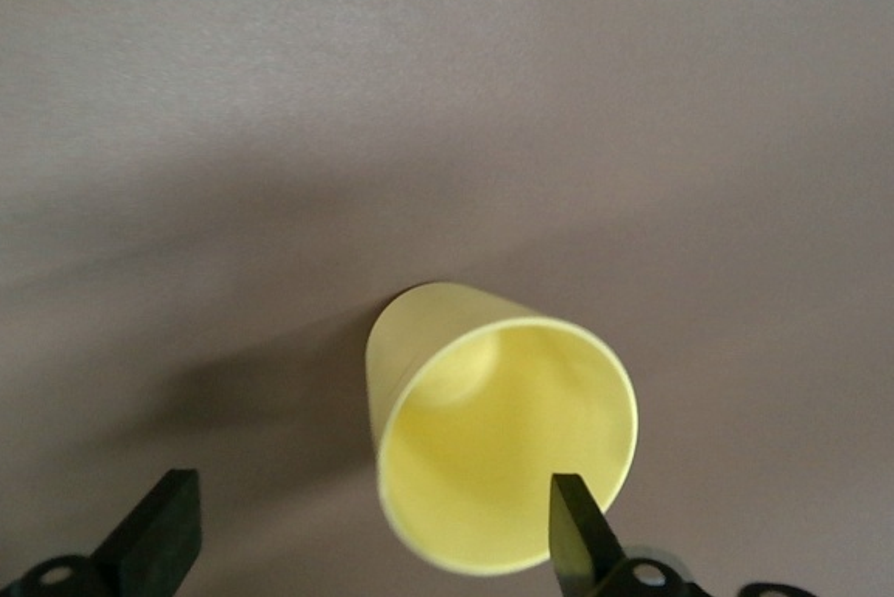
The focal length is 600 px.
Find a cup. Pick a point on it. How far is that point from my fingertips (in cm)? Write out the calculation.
Where the fingertips would meet: at (377, 483), depth ≈ 16.4 cm
Cup: at (495, 396), depth ≈ 24.1 cm
Forward = object depth - fingertip depth = 24.1 - 16.4 = 7.7 cm
Right of the fingertips ≈ 4.2 cm
Down from the fingertips ≈ -0.6 cm
Total distance = √(forward² + right² + down²) = √(7.7² + 4.2² + (-0.6)²) = 8.8 cm
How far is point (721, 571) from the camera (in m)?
0.312
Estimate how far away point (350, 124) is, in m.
0.218
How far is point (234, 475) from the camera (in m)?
0.235
